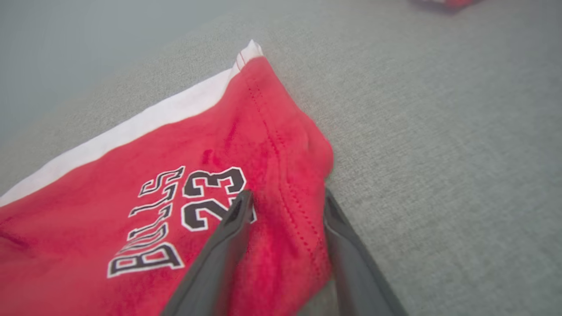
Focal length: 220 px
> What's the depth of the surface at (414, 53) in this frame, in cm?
About 12.7 cm
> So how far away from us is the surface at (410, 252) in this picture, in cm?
About 8.2 cm
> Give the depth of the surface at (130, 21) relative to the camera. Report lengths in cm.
About 40.6 cm
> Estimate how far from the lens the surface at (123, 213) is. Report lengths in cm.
About 11.8 cm
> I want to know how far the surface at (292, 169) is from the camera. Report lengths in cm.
About 10.1 cm
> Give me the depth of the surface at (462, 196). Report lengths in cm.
About 8.5 cm
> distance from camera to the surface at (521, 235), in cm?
About 7.4 cm
